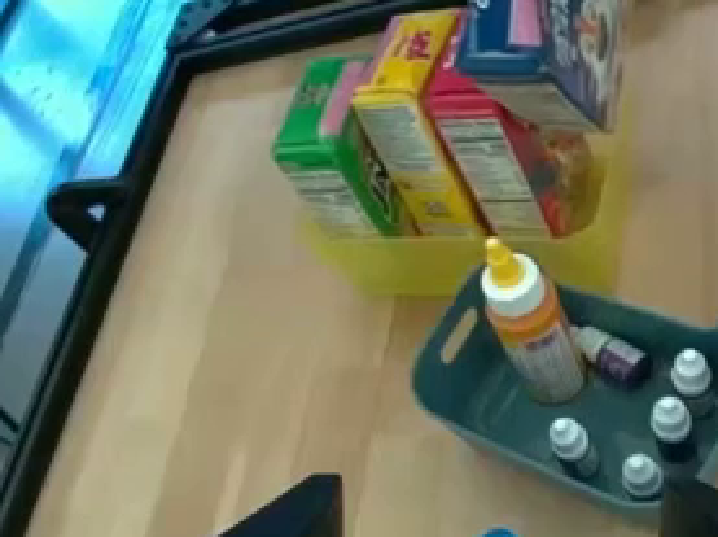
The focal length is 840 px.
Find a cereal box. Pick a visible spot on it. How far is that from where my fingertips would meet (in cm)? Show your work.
Where the fingertips would meet: at (500, 513), depth ~ 11.0 cm
Cereal box: at (325, 159), depth ~ 44.9 cm
Ahead = object depth - fingertip depth = 44.9 - 11.0 = 33.9 cm
Right of the fingertips ~ -6.2 cm
Down from the fingertips ~ -13.0 cm
Distance = sqrt(ahead**2 + right**2 + down**2) = sqrt(33.9**2 + (-6.2)**2 + (-13.0)**2) = 36.8 cm
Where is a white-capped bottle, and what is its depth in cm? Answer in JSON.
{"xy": [566, 437], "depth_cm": 39.7}
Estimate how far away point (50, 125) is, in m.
2.542
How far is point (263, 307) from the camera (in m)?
0.574
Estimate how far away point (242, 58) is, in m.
0.729
